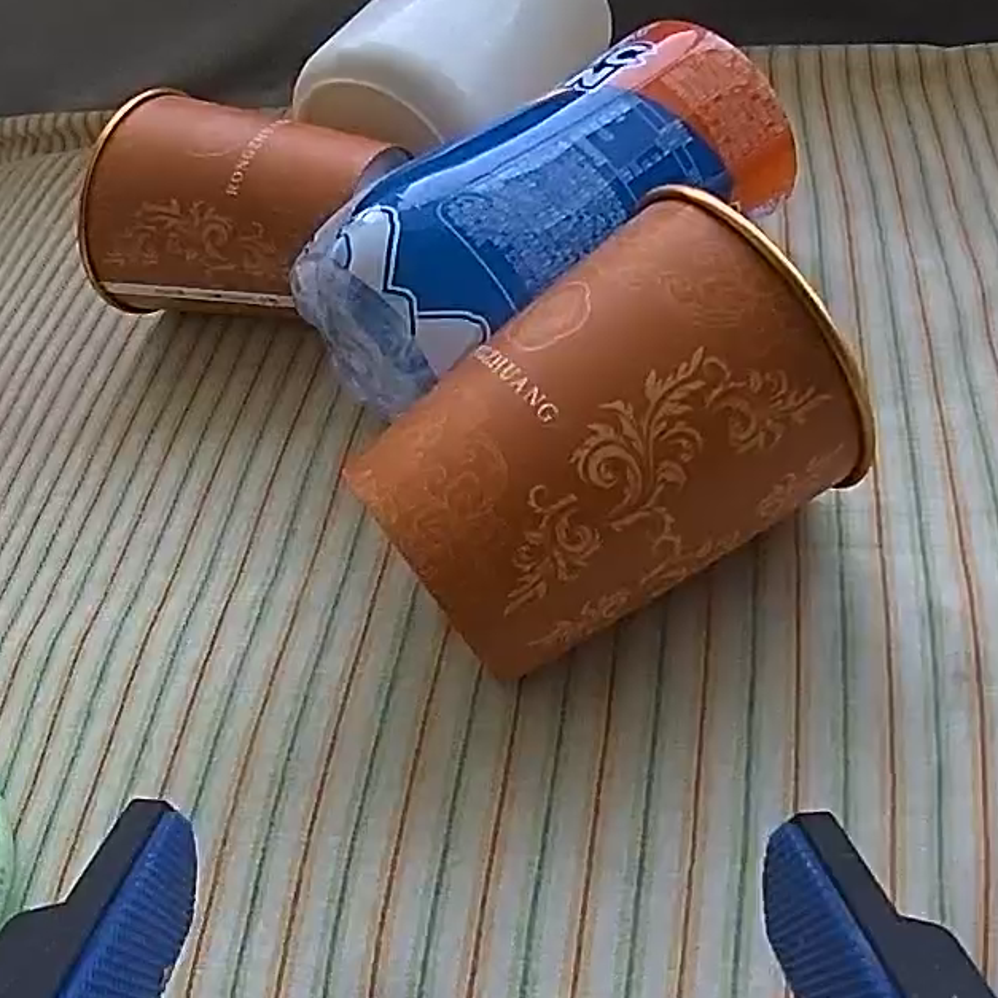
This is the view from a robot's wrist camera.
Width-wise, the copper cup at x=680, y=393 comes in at 6 cm.
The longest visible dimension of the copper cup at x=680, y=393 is 8 cm.
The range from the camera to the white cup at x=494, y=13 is 26 cm.
